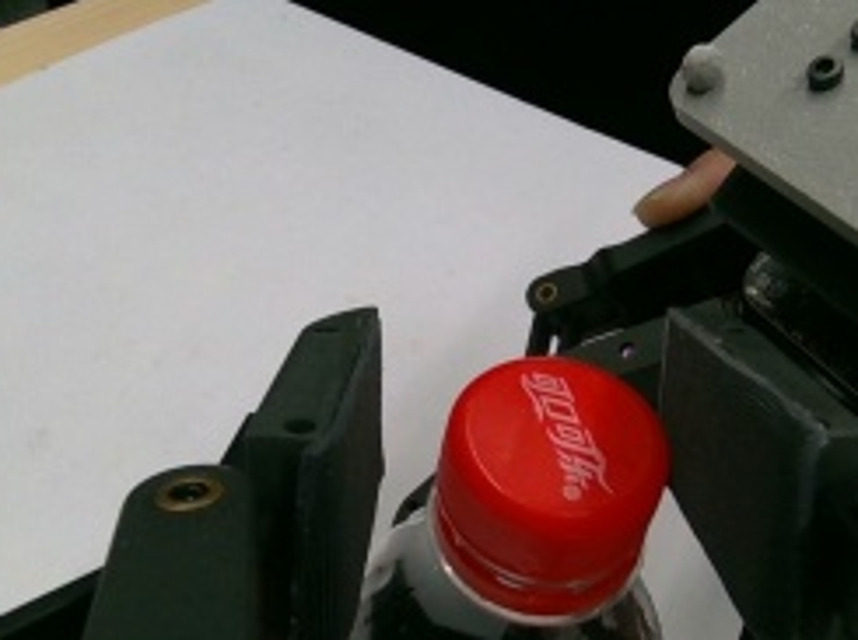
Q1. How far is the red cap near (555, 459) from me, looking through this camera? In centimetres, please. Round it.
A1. 10

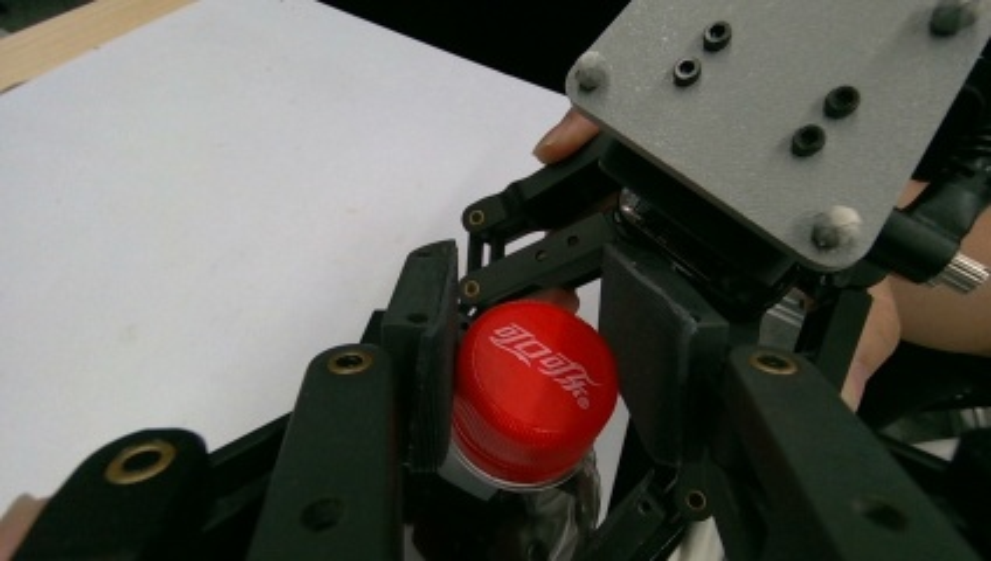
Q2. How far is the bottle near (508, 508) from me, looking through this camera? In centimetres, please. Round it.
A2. 12

